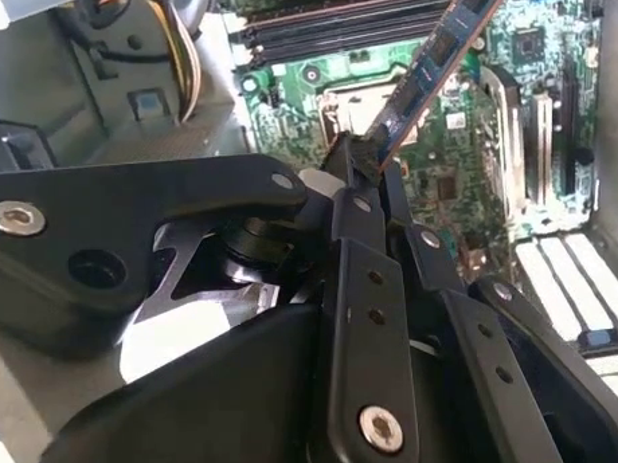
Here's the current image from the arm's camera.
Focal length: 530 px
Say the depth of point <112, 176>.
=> around 8.7 centimetres
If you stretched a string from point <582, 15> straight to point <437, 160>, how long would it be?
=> around 13.6 centimetres
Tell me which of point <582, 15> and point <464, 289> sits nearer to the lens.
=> point <464, 289>
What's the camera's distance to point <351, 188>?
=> around 13.6 centimetres
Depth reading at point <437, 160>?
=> around 38.8 centimetres
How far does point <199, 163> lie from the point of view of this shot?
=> around 10.2 centimetres
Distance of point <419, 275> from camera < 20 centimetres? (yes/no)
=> yes
